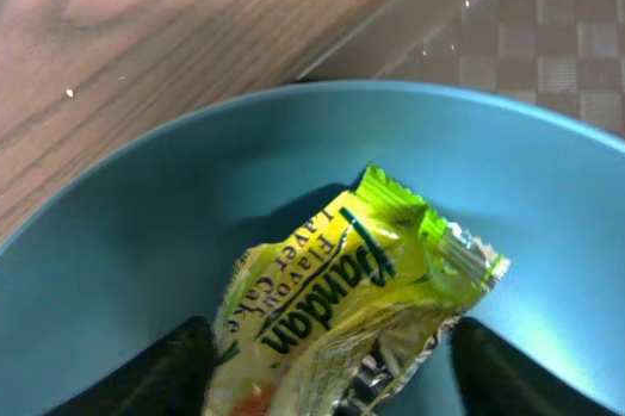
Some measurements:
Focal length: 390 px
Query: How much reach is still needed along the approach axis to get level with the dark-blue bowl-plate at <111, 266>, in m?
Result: 0.015 m.
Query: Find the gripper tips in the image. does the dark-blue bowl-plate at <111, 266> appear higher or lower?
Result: Higher.
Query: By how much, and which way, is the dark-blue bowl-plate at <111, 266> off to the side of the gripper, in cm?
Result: 5.9 cm left.
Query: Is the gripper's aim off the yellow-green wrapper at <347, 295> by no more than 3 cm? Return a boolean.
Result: True
